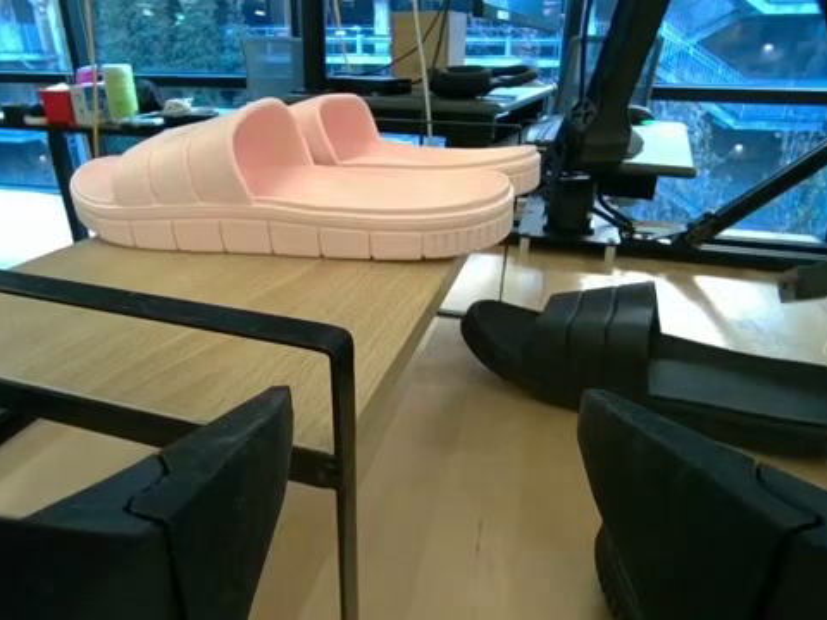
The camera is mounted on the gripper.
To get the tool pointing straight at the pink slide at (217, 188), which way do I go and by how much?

left 9.4 cm, up 2.1 cm

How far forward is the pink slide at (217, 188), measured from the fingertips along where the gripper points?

roughly 17.9 cm

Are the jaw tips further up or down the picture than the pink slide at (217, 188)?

down

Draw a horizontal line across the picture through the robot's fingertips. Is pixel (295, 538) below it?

yes

